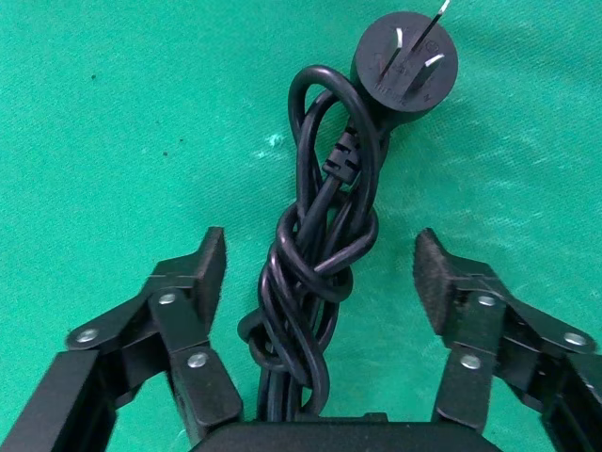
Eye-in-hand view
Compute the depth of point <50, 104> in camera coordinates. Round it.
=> 17 centimetres
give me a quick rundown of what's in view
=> A bundled power cord with a three-pin plug lies on a flat fabric-like surface. The two jaws of a gripper reach in from the bottom, one on each side of the cord, and are open. A few small dark specks are scattered on the surface.
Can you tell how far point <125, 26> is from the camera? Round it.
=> 17 centimetres
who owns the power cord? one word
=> Unknown
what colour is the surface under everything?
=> Green
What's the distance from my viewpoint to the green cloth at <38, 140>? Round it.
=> 18 centimetres
